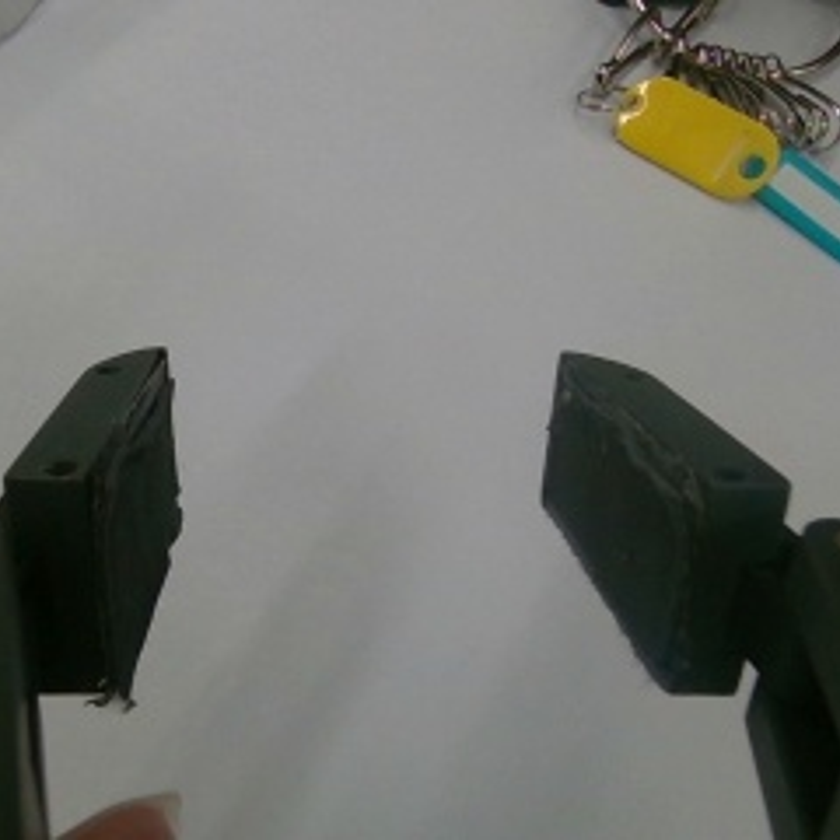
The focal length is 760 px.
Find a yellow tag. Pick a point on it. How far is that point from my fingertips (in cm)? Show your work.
Where the fingertips would meet: pixel (348, 387), depth: about 10.8 cm
Yellow tag: pixel (705, 141), depth: about 21.8 cm
Forward = object depth - fingertip depth = 21.8 - 10.8 = 11.0 cm
Right of the fingertips: about 10.8 cm
Down from the fingertips: about -7.6 cm
Total distance = sqrt(forward^2 + right^2 + down^2) = sqrt(11.0^2 + 10.8^2 + (-7.6)^2) = 17.2 cm
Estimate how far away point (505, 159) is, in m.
0.226
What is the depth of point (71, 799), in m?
0.147
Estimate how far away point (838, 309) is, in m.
0.209
